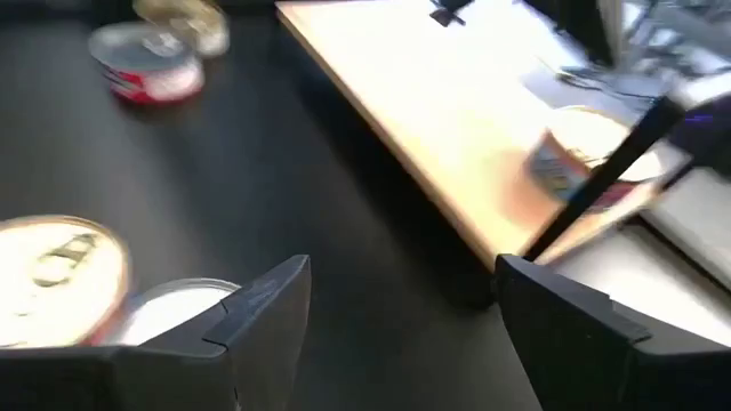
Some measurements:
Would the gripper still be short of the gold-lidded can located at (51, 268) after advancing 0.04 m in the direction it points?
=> Yes.
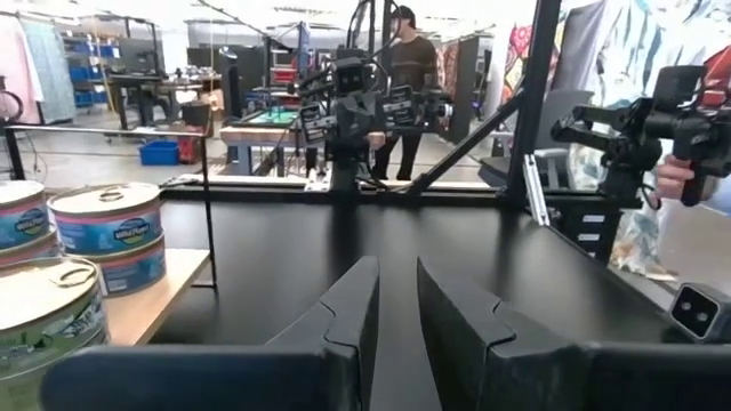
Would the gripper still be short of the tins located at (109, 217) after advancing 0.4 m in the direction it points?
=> No.
